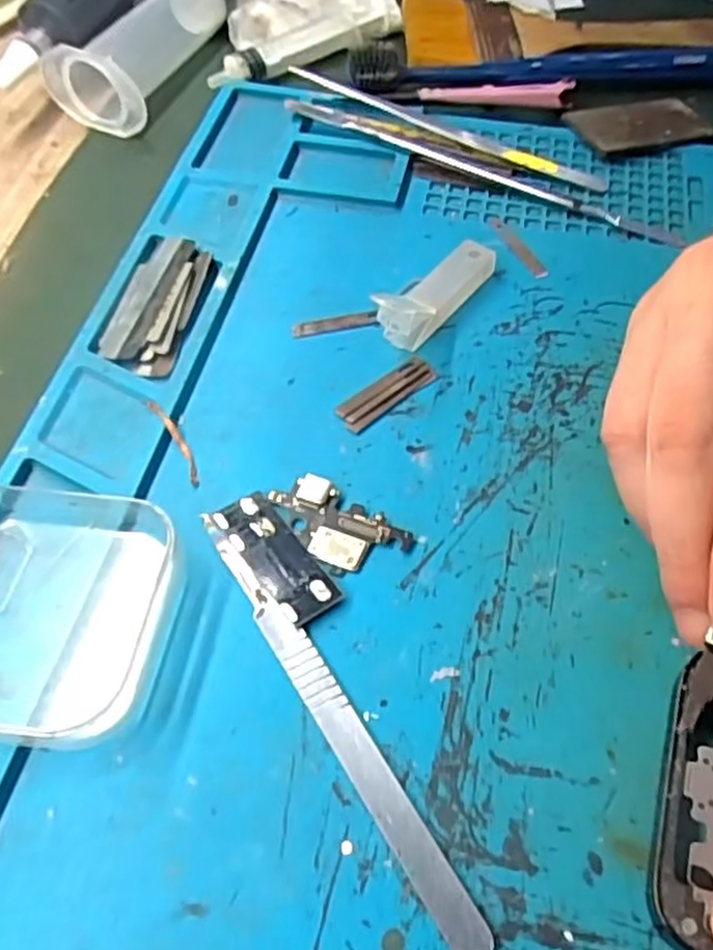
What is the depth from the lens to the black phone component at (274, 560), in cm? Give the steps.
Opposite edges: (226, 506), (318, 620)
Physical size across the line of sight ≈ 4.0 cm
Size in the image = √((318 − 226)² + (620 − 506)²) = 146 px
Focal length ≈ 740 px
Distance = focal length × physical size / size in the image = 740 × 4.0 / 146 = 20.3 cm
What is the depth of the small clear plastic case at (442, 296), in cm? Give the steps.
Opposite edges: (480, 243), (385, 339)
Physical size across the line of sight ≈ 4.6 cm
Size in the image = √((480 − 385)² + (339 − 243)²) = 135 px
Distance = focal length × physical size / size in the image = 740 × 4.6 / 135 = 25.2 cm
